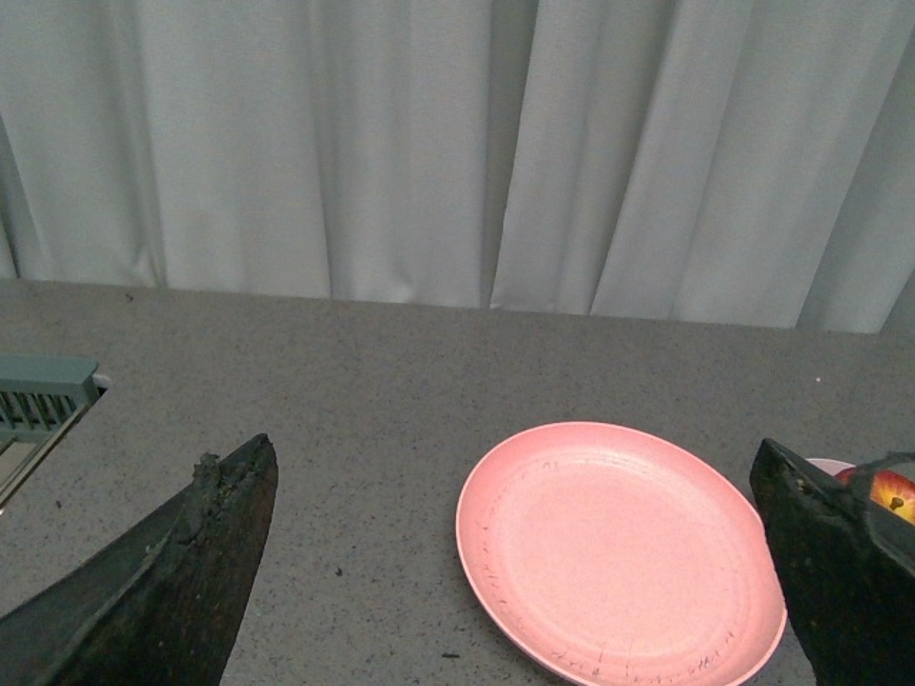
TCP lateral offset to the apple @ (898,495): 29 cm right.
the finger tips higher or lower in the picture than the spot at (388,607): Higher.
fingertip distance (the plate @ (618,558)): 35 cm.
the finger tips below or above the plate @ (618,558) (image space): Above.
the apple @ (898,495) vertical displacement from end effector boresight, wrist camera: 21 cm down.
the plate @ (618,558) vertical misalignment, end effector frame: 26 cm down.
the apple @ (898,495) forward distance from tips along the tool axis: 21 cm.
